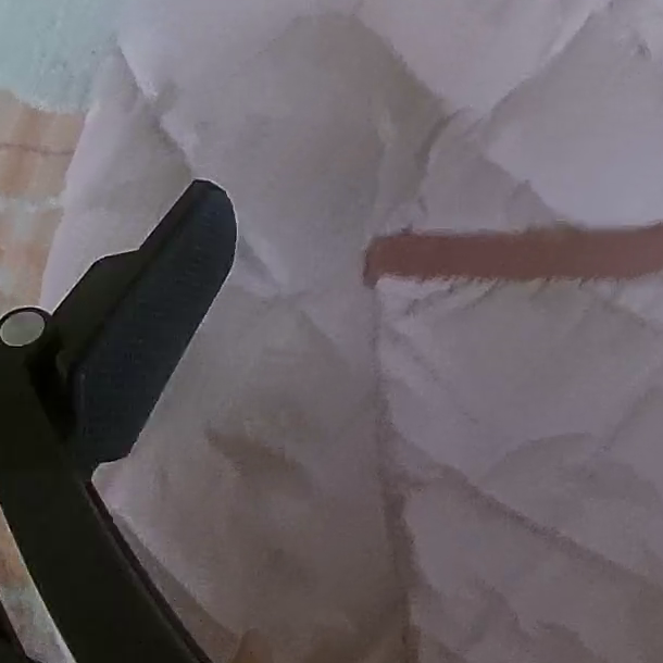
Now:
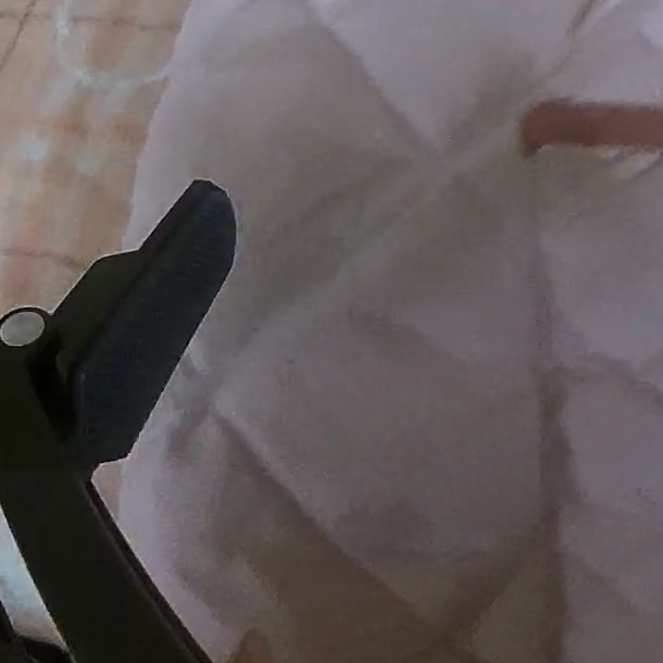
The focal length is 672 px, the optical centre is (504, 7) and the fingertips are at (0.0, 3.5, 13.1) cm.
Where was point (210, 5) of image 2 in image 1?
[93, 142]
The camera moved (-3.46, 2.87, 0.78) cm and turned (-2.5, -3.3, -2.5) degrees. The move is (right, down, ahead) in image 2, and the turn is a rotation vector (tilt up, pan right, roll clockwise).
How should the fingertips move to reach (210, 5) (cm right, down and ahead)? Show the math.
Same point in image 1: (93, 142)
Lens distortion: too large to triangulate
Depth ≈ 17.1 cm
Right of the camera ≈ -8.0 cm
Down from the camera ≈ 0.0 cm
From the fingertips = (right, down, depth) - fingertips = (-8.0, 0.0, 17.1) - (0.0, 3.5, 13.1) = (-8.0, -3.5, 4.0) cm
Between the fingers? no
